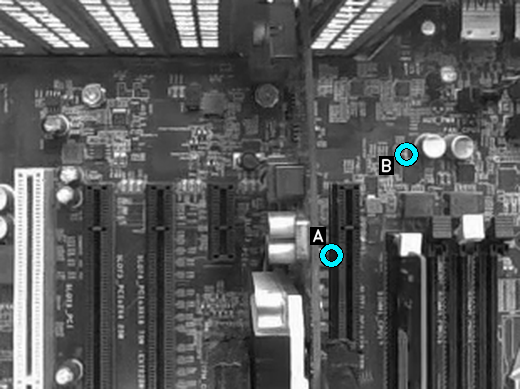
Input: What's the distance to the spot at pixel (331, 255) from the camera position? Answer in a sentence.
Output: In camera coordinates, the spot at pixel (331, 255) has a depth of 224 millimeters.
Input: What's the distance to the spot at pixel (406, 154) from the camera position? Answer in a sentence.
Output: Looking through the camera, the spot at pixel (406, 154) is about 227 millimeters away.
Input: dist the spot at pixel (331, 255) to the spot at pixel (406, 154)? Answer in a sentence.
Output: distance from the spot at pixel (331, 255) to the spot at pixel (406, 154) is roughly 43 millimeters
